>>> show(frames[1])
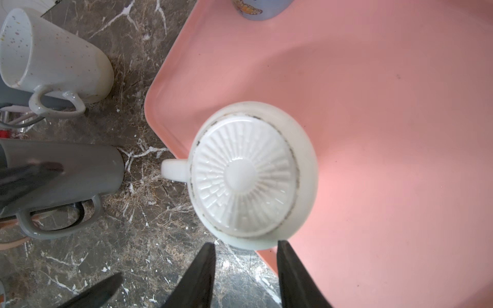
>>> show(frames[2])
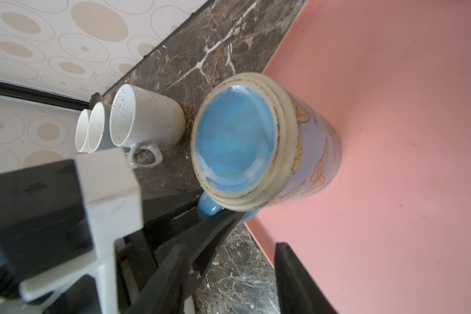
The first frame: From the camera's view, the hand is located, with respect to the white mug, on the right.
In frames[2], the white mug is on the left.
